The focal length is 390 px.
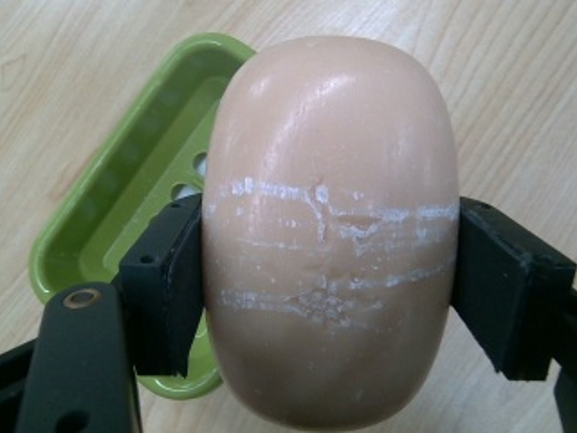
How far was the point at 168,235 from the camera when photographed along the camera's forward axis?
0.075 meters

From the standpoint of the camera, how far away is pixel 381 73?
0.239 ft

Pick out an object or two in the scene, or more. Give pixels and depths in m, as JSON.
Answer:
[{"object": "green soap dish", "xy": [128, 181], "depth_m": 0.170}]

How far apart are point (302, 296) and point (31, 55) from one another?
0.685 feet

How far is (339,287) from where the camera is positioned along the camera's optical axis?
0.069m

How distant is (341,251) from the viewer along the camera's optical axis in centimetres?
6.8

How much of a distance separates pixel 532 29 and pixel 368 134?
0.541 feet

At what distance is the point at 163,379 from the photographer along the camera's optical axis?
0.487ft

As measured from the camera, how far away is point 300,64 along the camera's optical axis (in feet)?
0.236

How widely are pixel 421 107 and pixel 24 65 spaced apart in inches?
8.29

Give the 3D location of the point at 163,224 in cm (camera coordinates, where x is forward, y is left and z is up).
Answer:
(8.0, 2.6, -0.2)

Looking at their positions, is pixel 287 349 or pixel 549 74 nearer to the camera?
pixel 287 349

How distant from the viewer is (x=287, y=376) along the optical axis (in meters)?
0.074

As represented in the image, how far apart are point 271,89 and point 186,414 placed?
0.169m

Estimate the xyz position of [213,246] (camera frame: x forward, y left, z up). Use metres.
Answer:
(0.074, 0.014, -0.006)

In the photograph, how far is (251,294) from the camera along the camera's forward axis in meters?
0.071

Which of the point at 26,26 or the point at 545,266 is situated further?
the point at 26,26

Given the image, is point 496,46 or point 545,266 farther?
point 496,46
